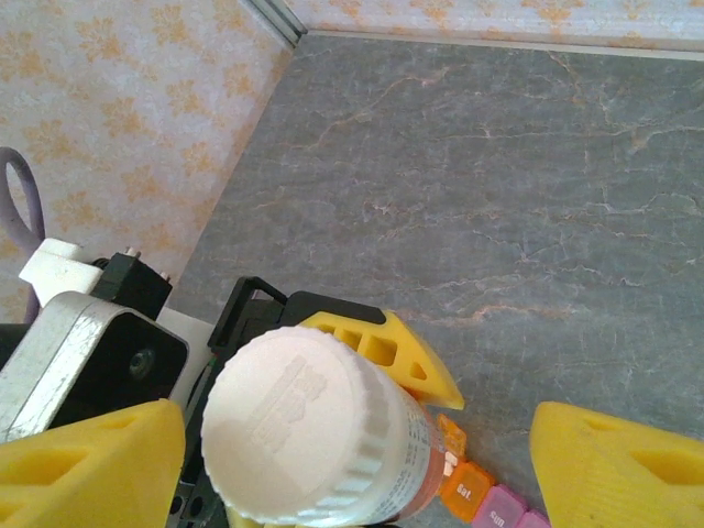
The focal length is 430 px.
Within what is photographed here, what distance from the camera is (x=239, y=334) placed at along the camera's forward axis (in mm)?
170

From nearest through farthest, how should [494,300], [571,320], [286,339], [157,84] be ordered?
[286,339], [571,320], [494,300], [157,84]

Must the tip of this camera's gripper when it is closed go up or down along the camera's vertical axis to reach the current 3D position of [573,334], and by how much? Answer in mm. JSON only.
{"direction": "down", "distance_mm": 27}

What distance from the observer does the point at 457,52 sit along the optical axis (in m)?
0.504

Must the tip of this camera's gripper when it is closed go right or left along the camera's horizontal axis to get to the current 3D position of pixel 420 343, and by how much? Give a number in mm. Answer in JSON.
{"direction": "right", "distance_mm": 22}

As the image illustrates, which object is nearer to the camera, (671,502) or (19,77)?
(671,502)

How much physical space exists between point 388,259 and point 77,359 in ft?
1.258

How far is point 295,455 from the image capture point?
3.38 inches

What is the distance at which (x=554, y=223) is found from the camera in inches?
15.38

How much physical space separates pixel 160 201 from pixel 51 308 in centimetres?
60.1

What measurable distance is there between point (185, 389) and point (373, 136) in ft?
1.420

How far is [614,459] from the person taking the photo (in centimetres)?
6.6

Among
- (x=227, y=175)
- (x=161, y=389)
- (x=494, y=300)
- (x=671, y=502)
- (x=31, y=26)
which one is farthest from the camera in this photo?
(x=227, y=175)

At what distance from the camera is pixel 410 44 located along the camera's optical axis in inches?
21.50

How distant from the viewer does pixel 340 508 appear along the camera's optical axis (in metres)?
0.089

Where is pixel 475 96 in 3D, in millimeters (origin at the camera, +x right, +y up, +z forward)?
(132, 181, 473)

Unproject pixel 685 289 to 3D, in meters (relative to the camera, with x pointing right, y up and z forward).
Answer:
(0.252, -0.023, 0.325)

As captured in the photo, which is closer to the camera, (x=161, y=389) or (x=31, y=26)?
(x=161, y=389)

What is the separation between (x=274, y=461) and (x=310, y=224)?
47.5 centimetres

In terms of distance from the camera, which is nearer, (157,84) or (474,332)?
(474,332)

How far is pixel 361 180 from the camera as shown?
52.7 centimetres

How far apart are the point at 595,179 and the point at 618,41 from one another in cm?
14.5

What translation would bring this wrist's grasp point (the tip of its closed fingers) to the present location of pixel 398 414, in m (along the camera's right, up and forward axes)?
(0.010, -0.002, 0.010)

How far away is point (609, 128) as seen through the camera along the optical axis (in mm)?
388

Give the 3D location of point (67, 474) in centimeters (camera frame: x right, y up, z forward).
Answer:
(-4.2, -3.1, 6.2)

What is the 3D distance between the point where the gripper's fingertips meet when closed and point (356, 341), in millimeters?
65

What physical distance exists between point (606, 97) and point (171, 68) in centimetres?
55.1
